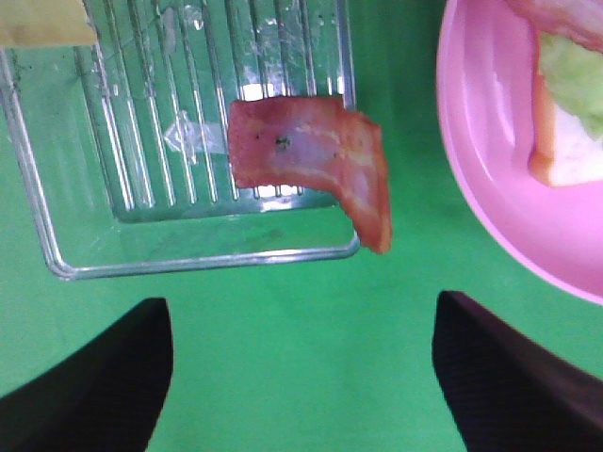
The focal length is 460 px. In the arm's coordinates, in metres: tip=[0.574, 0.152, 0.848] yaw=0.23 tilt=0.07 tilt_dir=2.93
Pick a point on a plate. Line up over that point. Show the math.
Plate: at (549, 228)
Spot straight below the gripper: (310, 192)
Error right in the image ≈ 0.112 m
Error up in the image ≈ -0.010 m
Image right, in the arm's axes = (cos(yaw), sin(yaw)) = (cos(0.23), sin(0.23)) = (0.974, 0.228)
Image up, in the arm's axes = (-sin(yaw), cos(yaw)) = (-0.228, 0.974)
Move = error right × image right + error up × image up = 0.112 × (0.974, 0.228) + (-0.010) × (-0.228, 0.974) = (0.111, 0.016) m
Goal = tip + move = (0.574, 0.152) + (0.111, 0.016) = (0.685, 0.168) m
Length of the move = √(0.111² + 0.016²) = 0.112 m
Lined up before moving (within 0.02 m)? 0.112 ≥ 0.02, so no
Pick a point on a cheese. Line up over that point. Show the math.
Cheese: at (30, 23)
Spot straight below the gripper: (310, 192)
Error right in the image ≈ -0.110 m
Error up in the image ≈ 0.075 m
Image right, in the arm's axes = (cos(yaw), sin(yaw)) = (cos(0.23), sin(0.23)) = (0.974, 0.228)
Image up, in the arm's axes = (-sin(yaw), cos(yaw)) = (-0.228, 0.974)
Move = error right × image right + error up × image up = -0.110 × (0.974, 0.228) + 0.075 × (-0.228, 0.974) = (-0.124, 0.048) m
Goal = tip + move = (0.574, 0.152) + (-0.124, 0.048) = (0.450, 0.200) m
Length of the move = √((-0.124)² + 0.048²) = 0.133 m
Lined up before moving (within 0.02 m)? 0.133 ≥ 0.02, so no
